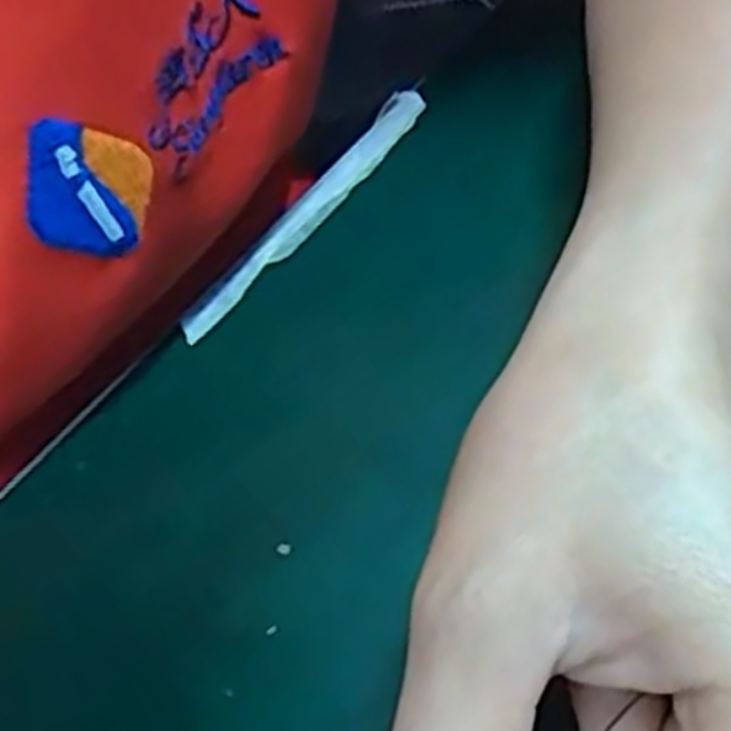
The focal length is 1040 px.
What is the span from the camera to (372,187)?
11.70 inches

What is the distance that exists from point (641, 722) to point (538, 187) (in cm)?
15.9

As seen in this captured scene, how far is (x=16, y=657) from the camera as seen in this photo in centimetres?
22.6

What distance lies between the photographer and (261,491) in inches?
9.64

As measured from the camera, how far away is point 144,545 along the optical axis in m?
0.237

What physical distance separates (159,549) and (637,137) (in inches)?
5.27

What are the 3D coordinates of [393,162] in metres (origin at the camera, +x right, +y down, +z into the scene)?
(0.010, -0.056, 0.302)

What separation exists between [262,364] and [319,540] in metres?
0.054

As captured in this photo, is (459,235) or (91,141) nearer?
(91,141)

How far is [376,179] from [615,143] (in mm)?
97

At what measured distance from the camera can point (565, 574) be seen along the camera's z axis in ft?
0.472

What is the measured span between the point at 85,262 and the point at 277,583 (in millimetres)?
78

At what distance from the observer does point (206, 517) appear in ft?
0.792

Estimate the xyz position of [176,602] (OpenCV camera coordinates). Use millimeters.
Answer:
(-39, 51, 228)

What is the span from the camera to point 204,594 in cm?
22.9

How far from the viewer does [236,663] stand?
218 mm

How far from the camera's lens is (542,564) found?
14.5cm

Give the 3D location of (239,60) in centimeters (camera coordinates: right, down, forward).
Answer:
(-2.6, -6.7, 24.9)

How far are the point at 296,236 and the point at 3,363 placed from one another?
0.280 ft
